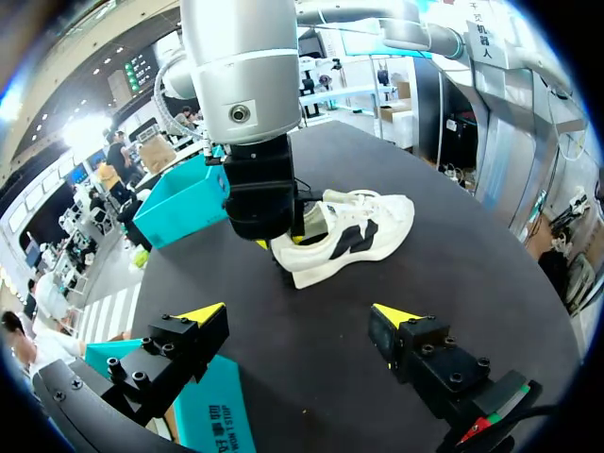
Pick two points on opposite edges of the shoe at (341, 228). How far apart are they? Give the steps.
True size ≈ 13.2 cm
Endpoints: (328, 190), (354, 261)
Size in the image = √((354 - 328)² + (261 - 190)²) = 76 px
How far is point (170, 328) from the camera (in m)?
0.060
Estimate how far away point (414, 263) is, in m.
0.316
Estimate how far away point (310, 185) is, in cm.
57.7
